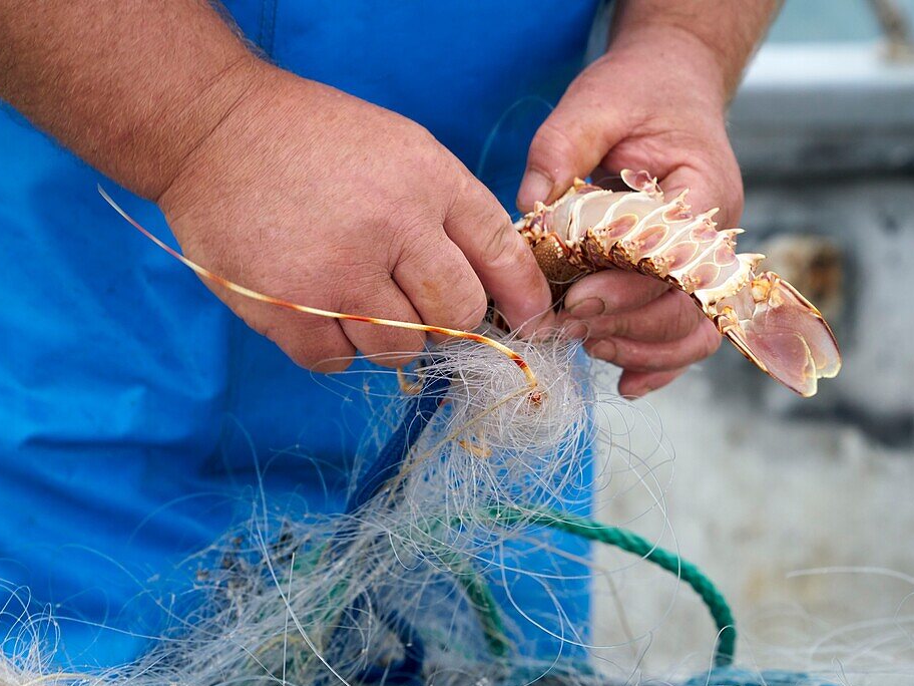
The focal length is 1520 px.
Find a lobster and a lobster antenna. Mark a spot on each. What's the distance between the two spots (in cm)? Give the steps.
Lobster: at (686, 268), depth: about 51.2 cm
Lobster antenna: at (330, 314), depth: about 52.1 cm
Offset across the image: about 12.1 cm
Depth offset = 52.1 - 51.2 = 0.9 cm
Total distance = sqrt(offset across the image^2 + depth offset^2) = sqrt(12.1^2 + 0.9^2) = 12.1 cm
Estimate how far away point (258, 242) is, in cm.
51.6
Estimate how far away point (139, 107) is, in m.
0.52
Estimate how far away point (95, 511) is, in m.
0.65
